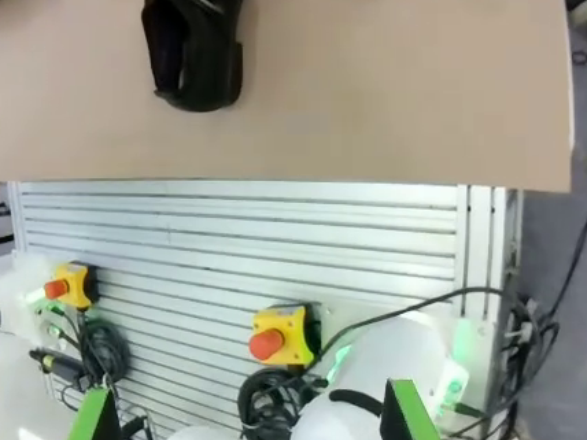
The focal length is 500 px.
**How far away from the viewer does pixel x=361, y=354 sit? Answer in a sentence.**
From the viewpoint of this photo, pixel x=361, y=354 is 23.4 inches away.

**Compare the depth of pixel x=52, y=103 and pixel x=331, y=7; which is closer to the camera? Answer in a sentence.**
Looking at pixel x=52, y=103 and pixel x=331, y=7, what sits nearer the lens is pixel x=331, y=7.

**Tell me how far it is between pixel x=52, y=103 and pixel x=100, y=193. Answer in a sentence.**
The vector from pixel x=52, y=103 to pixel x=100, y=193 has a length of 9.2 inches.

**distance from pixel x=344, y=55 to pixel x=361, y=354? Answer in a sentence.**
Measured point to point, pixel x=344, y=55 and pixel x=361, y=354 are 13.7 inches apart.

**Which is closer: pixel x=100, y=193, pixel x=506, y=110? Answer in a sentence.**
In the depth comparison of pixel x=100, y=193 and pixel x=506, y=110, the closer one is pixel x=506, y=110.

